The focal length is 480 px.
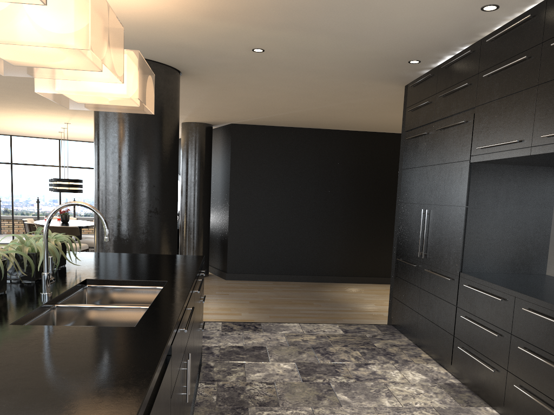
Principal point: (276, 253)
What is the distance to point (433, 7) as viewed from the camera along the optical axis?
2.93 m

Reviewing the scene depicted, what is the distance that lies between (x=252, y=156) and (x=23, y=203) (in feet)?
23.7

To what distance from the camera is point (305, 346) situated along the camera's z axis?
13.9ft

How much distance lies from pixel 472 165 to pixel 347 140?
16.7ft

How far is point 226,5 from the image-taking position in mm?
3037

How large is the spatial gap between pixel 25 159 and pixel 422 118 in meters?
10.9

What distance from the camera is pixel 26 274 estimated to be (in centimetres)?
237

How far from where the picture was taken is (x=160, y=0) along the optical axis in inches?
118

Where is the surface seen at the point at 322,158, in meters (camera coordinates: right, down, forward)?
(0.81, -1.67, 8.42)

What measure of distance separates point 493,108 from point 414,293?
6.11 ft

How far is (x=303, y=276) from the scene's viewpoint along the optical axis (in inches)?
340

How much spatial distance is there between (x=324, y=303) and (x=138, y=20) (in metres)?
4.63

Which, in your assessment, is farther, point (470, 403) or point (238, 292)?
point (238, 292)

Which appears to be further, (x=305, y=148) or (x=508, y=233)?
(x=305, y=148)

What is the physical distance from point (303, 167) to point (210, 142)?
171cm

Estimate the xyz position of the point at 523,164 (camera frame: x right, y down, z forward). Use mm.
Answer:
(1768, -639, 3419)

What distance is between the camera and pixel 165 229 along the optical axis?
4.77 m

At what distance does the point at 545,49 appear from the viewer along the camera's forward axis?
8.85 ft

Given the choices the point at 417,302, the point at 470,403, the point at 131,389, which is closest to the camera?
the point at 131,389

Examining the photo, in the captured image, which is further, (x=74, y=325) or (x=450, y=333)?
(x=450, y=333)

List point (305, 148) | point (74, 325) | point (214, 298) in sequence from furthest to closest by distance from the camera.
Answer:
point (305, 148), point (214, 298), point (74, 325)

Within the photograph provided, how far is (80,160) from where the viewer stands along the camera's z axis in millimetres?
12689

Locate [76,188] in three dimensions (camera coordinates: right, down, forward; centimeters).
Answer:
(-388, -125, 922)
